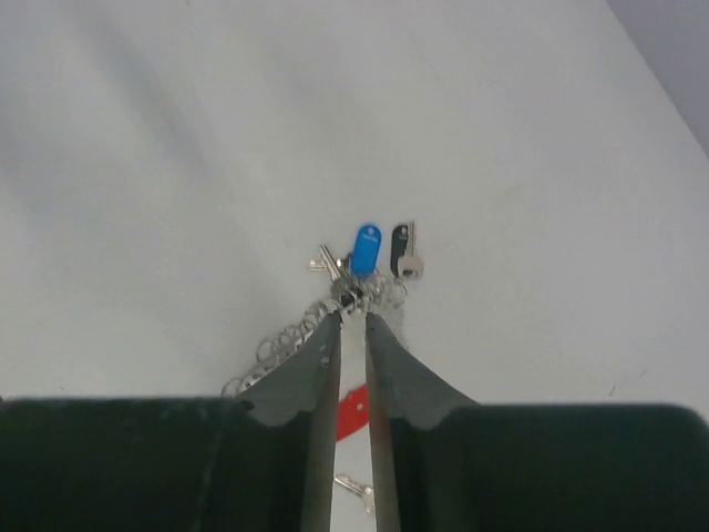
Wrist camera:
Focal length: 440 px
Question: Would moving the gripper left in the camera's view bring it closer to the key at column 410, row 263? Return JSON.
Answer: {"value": "no"}

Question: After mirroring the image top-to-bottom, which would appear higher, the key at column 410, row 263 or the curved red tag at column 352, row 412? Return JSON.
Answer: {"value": "the curved red tag"}

